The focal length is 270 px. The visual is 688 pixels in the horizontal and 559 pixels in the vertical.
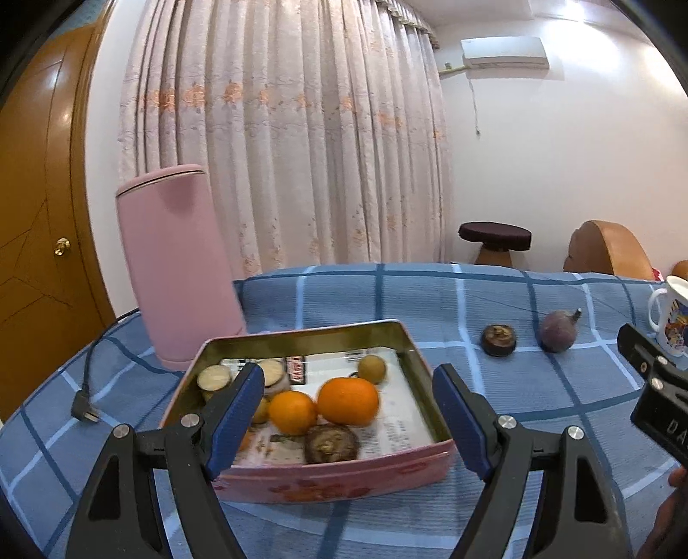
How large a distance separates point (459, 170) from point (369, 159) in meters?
1.345

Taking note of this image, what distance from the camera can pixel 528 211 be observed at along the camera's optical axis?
6.226ft

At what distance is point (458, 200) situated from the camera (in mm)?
2290

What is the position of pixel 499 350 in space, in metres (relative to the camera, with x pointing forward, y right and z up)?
(0.245, 0.163, -0.058)

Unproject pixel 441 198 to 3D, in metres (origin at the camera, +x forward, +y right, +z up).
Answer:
(2.106, 0.836, 0.857)

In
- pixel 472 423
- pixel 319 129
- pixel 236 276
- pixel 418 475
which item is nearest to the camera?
pixel 472 423

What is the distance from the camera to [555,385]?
191 millimetres

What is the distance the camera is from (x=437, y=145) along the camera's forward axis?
1901 mm

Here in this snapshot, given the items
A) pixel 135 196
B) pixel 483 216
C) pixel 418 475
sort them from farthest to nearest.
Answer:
pixel 483 216, pixel 135 196, pixel 418 475

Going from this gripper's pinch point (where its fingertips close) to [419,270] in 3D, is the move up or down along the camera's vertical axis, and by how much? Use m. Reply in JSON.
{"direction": "up", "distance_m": 0.070}

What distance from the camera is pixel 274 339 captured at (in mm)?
252

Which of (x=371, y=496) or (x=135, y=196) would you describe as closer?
(x=371, y=496)

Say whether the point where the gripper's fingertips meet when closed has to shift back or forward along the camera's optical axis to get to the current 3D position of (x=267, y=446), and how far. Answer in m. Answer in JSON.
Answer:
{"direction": "forward", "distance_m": 0.045}

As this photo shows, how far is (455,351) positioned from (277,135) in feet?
3.732

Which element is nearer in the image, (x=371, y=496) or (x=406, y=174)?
(x=371, y=496)

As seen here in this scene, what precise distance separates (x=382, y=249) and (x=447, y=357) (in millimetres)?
1428

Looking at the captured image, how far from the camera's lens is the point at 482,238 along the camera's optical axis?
1.760 meters

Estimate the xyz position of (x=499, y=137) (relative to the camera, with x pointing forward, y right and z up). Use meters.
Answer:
(1.781, 1.380, 1.436)

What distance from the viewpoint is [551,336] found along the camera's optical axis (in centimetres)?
23.2

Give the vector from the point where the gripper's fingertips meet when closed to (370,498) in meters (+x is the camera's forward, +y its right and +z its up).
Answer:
(0.003, 0.015, -0.095)

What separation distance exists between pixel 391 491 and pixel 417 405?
85mm

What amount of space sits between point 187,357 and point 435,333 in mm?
292

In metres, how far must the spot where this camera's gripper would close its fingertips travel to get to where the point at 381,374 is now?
0.112

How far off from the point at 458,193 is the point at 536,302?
2.370 metres

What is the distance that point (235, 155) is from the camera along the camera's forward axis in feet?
2.666

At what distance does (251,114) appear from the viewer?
0.843m

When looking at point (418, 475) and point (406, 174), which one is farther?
point (406, 174)
